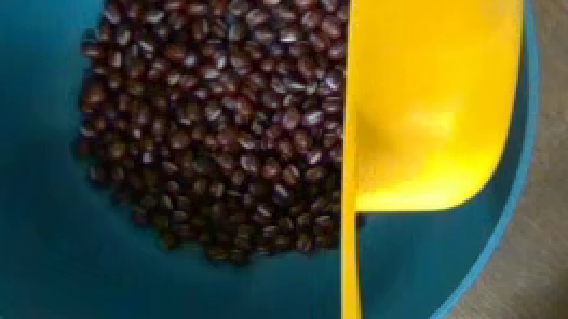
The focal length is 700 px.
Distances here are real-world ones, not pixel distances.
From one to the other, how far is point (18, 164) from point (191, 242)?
0.060 m

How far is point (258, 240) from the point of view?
246mm

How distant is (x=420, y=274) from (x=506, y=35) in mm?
94

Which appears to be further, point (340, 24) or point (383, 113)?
point (340, 24)

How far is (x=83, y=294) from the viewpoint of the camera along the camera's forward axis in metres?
0.221

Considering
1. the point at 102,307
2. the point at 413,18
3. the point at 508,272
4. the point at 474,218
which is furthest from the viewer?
the point at 508,272

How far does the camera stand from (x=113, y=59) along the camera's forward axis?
0.246 metres

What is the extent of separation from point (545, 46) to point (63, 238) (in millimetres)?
187

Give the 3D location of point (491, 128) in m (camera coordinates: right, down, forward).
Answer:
(0.038, -0.006, 0.125)

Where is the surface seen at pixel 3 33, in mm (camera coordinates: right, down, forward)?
(-83, -37, 226)

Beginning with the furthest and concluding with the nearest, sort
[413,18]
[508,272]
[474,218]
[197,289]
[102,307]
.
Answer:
[508,272] → [197,289] → [102,307] → [474,218] → [413,18]

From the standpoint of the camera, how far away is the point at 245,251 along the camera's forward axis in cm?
24.7

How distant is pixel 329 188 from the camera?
23.8 cm

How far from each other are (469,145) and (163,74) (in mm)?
142

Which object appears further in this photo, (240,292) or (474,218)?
(240,292)

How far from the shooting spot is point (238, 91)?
24.0 centimetres

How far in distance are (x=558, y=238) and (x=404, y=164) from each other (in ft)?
0.564

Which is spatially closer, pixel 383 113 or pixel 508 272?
pixel 383 113

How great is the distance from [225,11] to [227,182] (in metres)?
0.056

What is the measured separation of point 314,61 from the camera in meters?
0.235

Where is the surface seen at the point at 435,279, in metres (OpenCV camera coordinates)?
(0.042, 0.033, 0.188)

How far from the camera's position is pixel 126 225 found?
24.9cm

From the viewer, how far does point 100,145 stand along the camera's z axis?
0.816 ft
